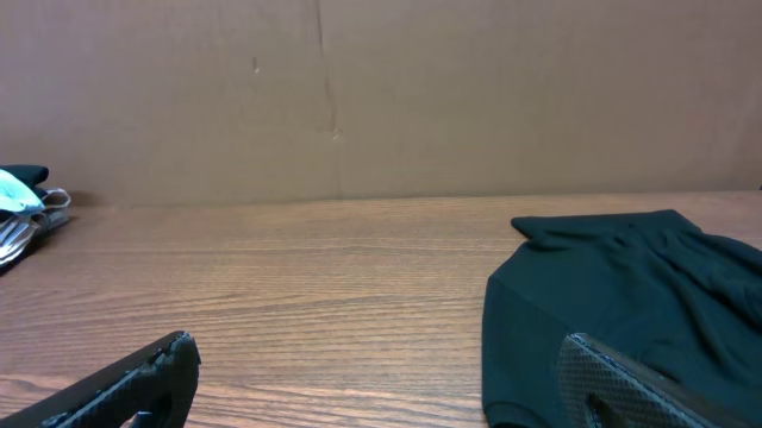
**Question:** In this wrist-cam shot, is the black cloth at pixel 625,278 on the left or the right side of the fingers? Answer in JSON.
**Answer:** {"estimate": "right"}

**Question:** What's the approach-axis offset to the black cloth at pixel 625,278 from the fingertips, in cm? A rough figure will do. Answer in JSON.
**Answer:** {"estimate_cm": 26}

